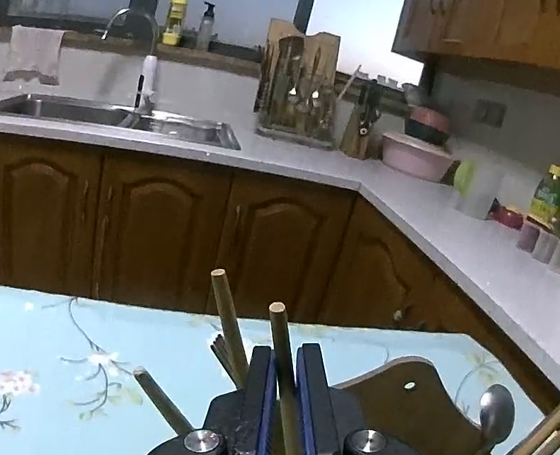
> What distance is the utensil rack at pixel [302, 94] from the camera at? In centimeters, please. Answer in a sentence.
Relative to the camera, the utensil rack at pixel [302, 94] sits at a depth of 147.2 centimeters.
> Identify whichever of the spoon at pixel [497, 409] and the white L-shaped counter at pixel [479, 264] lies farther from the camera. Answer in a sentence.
When the spoon at pixel [497, 409] and the white L-shaped counter at pixel [479, 264] are compared by camera distance, the farther is the white L-shaped counter.
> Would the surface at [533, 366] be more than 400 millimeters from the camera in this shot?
Yes.
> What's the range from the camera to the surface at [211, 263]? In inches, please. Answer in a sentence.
From where the picture was taken, the surface at [211, 263] is about 49.2 inches away.
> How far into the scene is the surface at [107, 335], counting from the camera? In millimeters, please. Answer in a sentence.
Looking through the camera, the surface at [107, 335] is about 428 millimeters away.
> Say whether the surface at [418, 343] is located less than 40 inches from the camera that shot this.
Yes.
